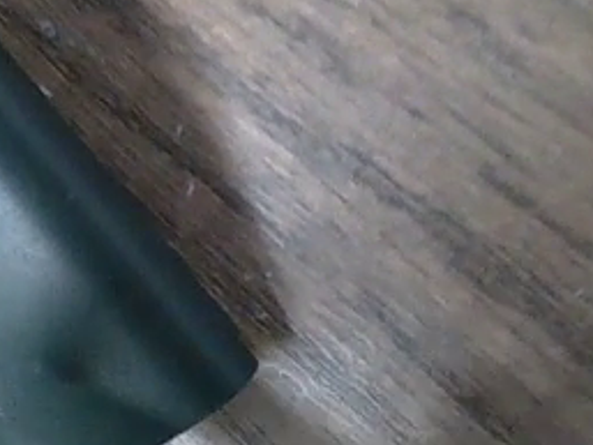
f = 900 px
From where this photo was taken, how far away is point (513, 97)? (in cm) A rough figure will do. About 10 centimetres
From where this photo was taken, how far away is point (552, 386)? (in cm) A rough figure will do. About 11 centimetres
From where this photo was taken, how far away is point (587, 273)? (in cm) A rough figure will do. About 10 centimetres
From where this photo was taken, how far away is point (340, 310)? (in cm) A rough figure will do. About 11 centimetres
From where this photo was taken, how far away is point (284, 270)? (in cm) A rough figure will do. About 11 centimetres
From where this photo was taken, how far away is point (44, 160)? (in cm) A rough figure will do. About 10 centimetres
